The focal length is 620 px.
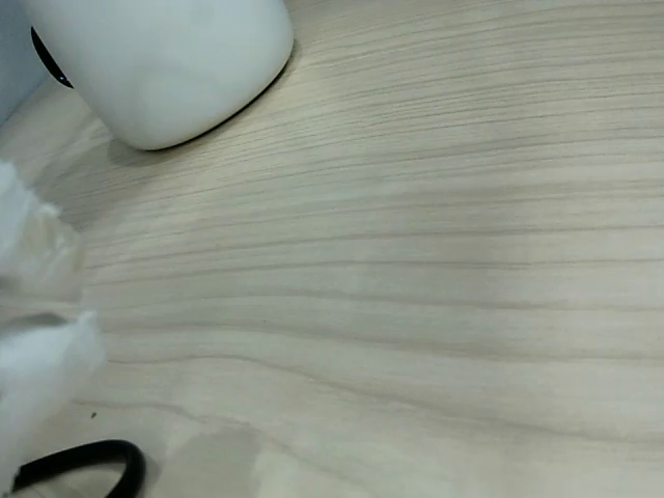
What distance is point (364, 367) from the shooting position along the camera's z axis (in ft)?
0.198

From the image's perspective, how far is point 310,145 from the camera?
0.305ft

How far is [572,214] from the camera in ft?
0.202

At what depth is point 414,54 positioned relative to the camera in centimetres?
10.0

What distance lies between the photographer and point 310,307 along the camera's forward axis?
6.9 cm

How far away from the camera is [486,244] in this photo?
0.211 feet

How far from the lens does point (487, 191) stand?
0.070m

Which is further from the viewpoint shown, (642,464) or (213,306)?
(213,306)

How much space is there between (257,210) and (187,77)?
0.106ft

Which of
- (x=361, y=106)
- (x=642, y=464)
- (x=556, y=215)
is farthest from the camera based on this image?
(x=361, y=106)

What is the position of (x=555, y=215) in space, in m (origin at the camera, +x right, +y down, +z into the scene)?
(0.021, -0.005, 0.063)

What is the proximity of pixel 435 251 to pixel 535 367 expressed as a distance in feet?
0.064

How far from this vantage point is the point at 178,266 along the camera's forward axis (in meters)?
0.086

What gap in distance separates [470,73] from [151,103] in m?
0.056

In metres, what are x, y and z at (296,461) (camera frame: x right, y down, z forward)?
(-0.006, 0.019, 0.056)

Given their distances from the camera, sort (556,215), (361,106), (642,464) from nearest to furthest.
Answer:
(642,464)
(556,215)
(361,106)

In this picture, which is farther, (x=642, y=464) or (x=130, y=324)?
(x=130, y=324)

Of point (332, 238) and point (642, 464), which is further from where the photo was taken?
point (332, 238)

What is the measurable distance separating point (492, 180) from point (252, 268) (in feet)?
0.104

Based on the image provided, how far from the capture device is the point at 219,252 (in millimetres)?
84

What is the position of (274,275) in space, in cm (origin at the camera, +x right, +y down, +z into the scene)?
(-1.0, 0.2, 7.5)
